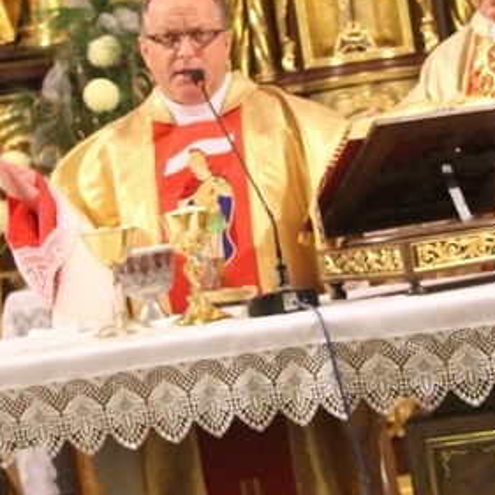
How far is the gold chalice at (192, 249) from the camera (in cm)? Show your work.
Edges: (181, 207), (203, 325)
Real size ≈ 24.3 cm
Size in the image = √((203 - 181)² + (325 - 207)²) = 120 px
Focal length ≈ 1830 px
Depth = focal length · real size / size in the image = 1830 · 24.3 / 120 = 370.6 cm
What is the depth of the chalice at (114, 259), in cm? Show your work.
Edges: (108, 227), (110, 337)
Real size ≈ 22.1 cm
Size in the image = √((110 - 108)² + (337 - 227)²) = 110 px
Depth = focal length · real size / size in the image = 1830 · 22.1 / 110 = 367.7 cm
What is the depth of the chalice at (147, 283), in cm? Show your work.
Edges: (148, 245), (148, 322)
Real size ≈ 15.4 cm
Size in the image = 322 - 245 = 77 px
Depth = focal length · real size / size in the image = 1830 · 15.4 / 77 = 366.0 cm
